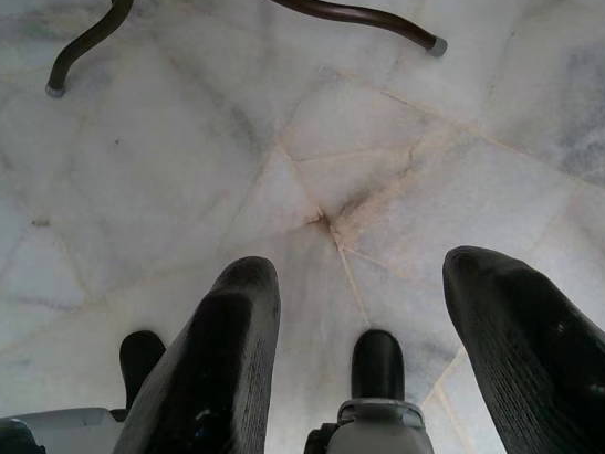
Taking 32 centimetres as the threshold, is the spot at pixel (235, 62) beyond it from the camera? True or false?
true
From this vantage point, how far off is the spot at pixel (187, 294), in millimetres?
700 millimetres
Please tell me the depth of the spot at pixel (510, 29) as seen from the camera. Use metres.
0.689 metres
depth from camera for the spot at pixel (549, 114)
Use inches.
26.0 inches
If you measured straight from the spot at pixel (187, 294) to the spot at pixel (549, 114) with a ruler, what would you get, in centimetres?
61.7 centimetres
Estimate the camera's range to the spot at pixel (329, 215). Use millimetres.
685 millimetres
